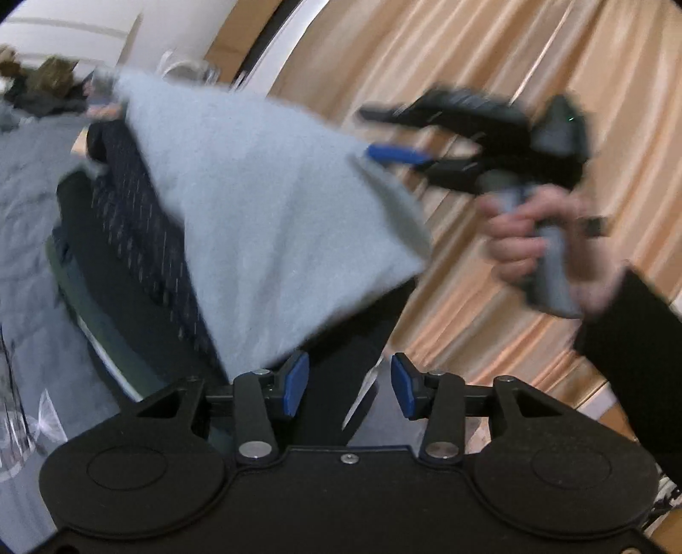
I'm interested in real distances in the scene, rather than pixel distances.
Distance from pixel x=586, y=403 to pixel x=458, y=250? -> 30.3 in
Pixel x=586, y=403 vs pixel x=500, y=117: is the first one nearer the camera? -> no
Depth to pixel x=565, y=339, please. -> 34.8 in
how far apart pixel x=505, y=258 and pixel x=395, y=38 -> 47.2 in
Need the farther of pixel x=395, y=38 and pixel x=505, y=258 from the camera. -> pixel x=395, y=38
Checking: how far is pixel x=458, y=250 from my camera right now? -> 40.9 in
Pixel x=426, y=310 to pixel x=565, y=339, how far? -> 20.6 in
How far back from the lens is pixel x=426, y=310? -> 44.5 in
